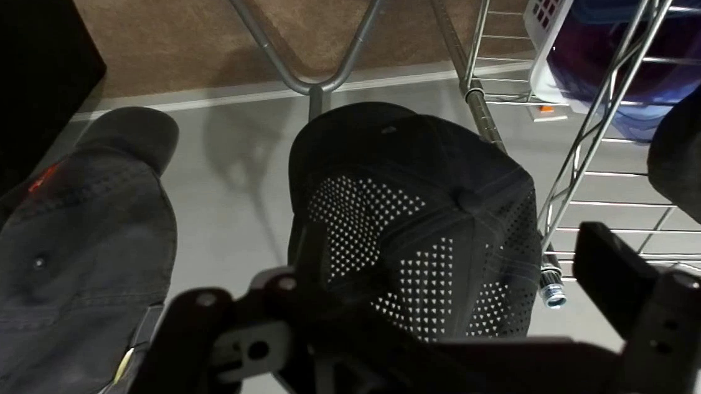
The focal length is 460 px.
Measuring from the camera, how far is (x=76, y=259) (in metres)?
0.279

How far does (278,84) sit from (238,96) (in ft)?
0.398

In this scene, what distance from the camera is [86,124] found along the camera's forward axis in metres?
1.323

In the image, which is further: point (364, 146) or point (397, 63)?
point (397, 63)

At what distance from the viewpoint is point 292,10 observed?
121.9 centimetres

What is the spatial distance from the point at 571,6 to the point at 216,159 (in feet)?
2.918

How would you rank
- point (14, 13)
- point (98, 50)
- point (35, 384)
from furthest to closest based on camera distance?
1. point (98, 50)
2. point (14, 13)
3. point (35, 384)

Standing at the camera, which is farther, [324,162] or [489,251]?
[324,162]

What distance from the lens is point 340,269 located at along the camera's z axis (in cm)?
25.0

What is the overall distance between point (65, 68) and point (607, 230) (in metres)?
1.309

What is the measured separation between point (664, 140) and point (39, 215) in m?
0.392

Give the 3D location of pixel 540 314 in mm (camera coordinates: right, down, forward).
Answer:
(309, 190, 728)

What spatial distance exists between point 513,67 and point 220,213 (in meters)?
0.874

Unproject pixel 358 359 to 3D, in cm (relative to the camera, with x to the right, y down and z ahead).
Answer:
(0.1, 3.0, 8.4)

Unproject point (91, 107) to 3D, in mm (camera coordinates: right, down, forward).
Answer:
(-750, -261, 1364)

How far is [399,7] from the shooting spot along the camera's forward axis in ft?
3.953

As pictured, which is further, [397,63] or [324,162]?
[397,63]

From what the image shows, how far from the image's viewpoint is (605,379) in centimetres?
7.9

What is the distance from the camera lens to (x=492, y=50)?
1.241m

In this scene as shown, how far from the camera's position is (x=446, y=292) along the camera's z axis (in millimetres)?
217

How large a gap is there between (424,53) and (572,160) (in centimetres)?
103.4

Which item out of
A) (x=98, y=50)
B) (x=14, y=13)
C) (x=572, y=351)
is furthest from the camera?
(x=98, y=50)

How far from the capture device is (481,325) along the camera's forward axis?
0.234 m
